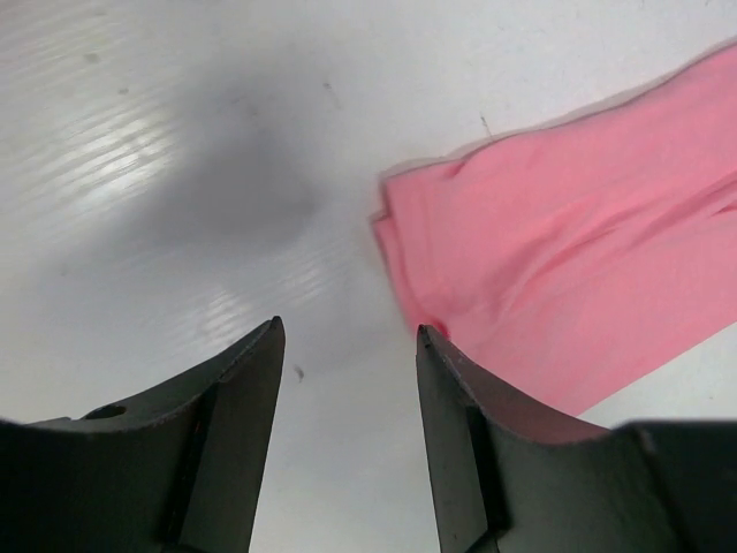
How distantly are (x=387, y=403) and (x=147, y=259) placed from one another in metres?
0.157

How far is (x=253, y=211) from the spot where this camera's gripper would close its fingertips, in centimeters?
9.3

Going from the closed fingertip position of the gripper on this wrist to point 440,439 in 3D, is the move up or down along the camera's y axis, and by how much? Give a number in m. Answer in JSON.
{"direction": "down", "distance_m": 0.020}

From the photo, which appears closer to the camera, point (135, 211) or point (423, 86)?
point (135, 211)

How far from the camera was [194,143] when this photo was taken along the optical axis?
0.195 m

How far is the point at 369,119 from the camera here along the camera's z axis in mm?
217

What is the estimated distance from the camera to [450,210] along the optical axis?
0.809 feet

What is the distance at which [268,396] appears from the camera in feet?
0.426

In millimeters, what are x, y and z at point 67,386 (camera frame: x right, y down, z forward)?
(-139, 50, 207)

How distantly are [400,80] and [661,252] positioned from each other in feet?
0.729

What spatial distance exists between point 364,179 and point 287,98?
0.052 metres

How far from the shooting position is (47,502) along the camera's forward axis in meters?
0.047

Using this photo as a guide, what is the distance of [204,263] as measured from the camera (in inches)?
8.33

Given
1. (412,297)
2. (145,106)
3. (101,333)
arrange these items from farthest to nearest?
(412,297) → (101,333) → (145,106)

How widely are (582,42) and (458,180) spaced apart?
103mm

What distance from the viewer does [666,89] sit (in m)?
0.272

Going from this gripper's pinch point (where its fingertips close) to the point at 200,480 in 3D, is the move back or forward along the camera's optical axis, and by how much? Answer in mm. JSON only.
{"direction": "back", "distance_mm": 70}

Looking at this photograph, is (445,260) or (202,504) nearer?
(202,504)

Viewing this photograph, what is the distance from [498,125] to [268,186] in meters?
0.126

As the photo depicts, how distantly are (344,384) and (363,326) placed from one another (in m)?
0.036

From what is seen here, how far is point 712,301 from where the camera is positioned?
34.3cm

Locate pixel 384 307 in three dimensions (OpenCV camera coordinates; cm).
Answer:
(1.0, 1.5, 25.1)

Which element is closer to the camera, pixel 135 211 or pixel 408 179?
pixel 135 211

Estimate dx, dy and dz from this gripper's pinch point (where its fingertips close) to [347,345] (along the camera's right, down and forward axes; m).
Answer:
(-0.005, 0.019, 0.101)

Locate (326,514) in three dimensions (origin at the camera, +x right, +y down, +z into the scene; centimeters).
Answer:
(-2.6, 15.1, 28.8)

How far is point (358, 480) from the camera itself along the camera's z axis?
288 millimetres

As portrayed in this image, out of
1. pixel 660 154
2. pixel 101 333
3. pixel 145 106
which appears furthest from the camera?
pixel 660 154
